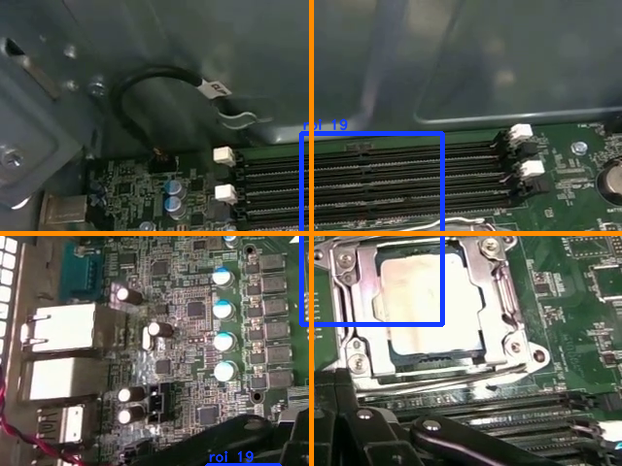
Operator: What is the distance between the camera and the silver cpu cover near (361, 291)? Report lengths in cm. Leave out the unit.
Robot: 17.5
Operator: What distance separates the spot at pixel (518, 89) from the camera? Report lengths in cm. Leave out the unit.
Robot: 18.3
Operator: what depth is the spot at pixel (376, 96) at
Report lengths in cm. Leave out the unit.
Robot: 18.0
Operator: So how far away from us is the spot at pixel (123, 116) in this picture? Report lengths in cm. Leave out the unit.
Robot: 16.0
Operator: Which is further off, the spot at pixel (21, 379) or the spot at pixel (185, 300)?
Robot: spot at pixel (185, 300)
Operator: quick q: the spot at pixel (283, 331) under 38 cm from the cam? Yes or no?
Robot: Yes.
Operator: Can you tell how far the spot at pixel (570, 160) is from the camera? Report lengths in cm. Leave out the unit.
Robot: 20.3
